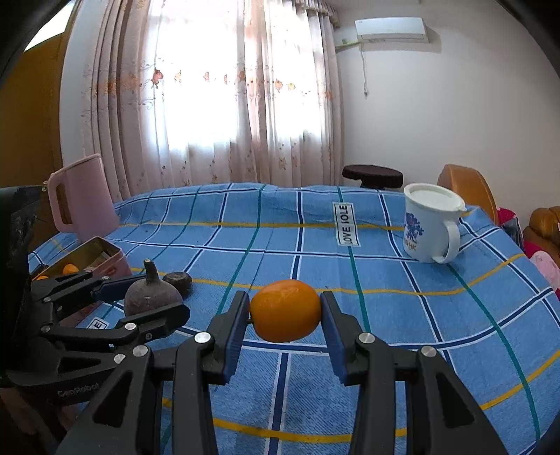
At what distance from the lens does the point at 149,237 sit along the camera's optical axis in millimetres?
390

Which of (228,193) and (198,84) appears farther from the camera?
(198,84)

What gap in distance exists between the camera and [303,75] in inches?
61.62

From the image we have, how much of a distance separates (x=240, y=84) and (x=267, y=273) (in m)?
1.42

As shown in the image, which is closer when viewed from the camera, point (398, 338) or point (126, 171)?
point (398, 338)

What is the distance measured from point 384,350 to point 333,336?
24 millimetres

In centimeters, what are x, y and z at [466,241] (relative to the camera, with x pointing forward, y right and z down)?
(25.2, 29.8, 0.1)

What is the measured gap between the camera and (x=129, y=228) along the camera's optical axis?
0.44 metres

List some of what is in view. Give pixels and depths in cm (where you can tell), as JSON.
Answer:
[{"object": "pink jug", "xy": [82, 196]}, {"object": "purple fruit", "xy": [152, 297], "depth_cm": 12.8}, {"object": "tin", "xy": [112, 260], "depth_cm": 23.3}]

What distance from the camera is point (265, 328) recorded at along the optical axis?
10.5cm

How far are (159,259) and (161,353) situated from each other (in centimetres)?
28.9

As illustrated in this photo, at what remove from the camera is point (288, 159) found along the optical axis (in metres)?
1.75

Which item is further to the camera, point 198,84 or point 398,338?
point 198,84

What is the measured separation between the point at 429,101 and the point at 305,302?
2.50 m

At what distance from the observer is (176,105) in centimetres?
94.0

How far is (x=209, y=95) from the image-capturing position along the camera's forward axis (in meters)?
1.07

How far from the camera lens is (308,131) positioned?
1.89 metres

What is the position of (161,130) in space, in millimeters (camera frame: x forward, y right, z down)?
(931, -662, -610)
